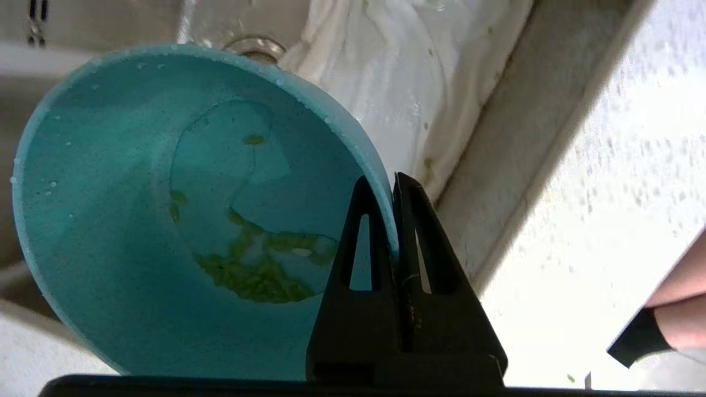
Q: What depth does the camera see the white cloth located at (419,82) at? A rough figure will do. Reply in plain English.
A: Roughly 418 mm.
Q: What's the 3D distance the white cloth located at (419,82) to the sink located at (110,33)? A rough figure will do. Reply in plain English.
A: Looks like 350 mm.
Q: More than 520 mm between the camera and the sink located at (110,33)? (yes/no)
A: No
Q: From the spot at (410,79), how far is the spot at (661,258)? A rough figure will do. Reply in plain English.
A: 295 mm
Q: depth of the spot at (661,258)
A rough figure will do. Reply in plain English.
A: About 226 mm.
Q: How far off is the spot at (410,79) from whoever took this picture? A rough figure will do. Reply in plain English.
A: 418 mm or so.
Q: Judge whether the spot at (564,295) lies more than 170 mm away from the camera. (yes/no)
A: Yes
